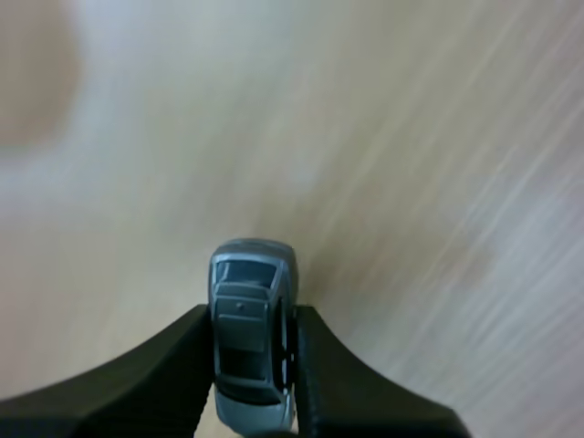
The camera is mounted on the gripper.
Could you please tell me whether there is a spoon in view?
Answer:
No, there isn't.
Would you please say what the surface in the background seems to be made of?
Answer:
It seems to be made of light-coloured wood.
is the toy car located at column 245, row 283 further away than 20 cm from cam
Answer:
no
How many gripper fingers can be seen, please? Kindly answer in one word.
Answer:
Two
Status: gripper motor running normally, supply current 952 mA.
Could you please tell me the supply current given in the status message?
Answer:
952 mA
